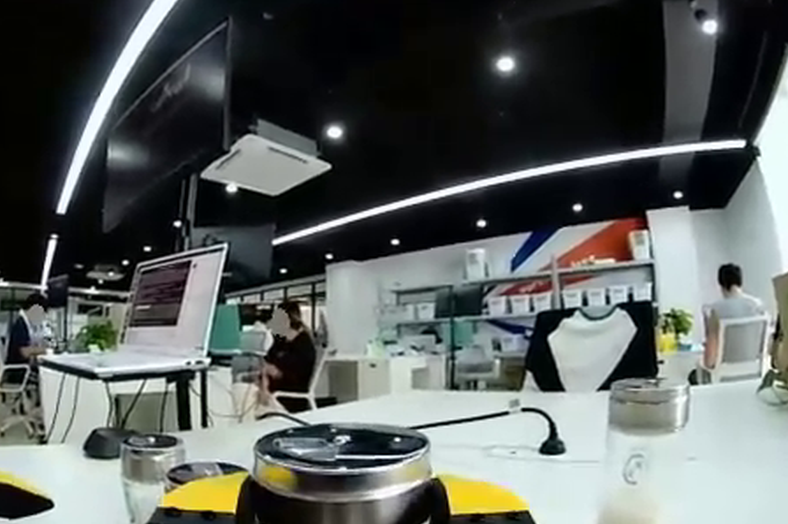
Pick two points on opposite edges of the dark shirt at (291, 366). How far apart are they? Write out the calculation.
Physical size ≈ 34.4 cm
Edge pixels: (291, 340), (291, 391)
Size in pixels = 391 − 340 = 51 px
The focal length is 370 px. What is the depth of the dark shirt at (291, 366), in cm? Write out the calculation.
Depth = focal length × physical size ÷ size in pixels = 370 × 34.4 ÷ 51 = 249.6 cm
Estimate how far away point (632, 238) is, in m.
3.58
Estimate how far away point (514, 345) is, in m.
4.75
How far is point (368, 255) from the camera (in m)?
6.21
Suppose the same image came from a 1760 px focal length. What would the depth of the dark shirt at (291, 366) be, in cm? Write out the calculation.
Depth = focal length × physical size ÷ size in pixels = 1760 × 34.4 ÷ 51 = 1187.1 cm
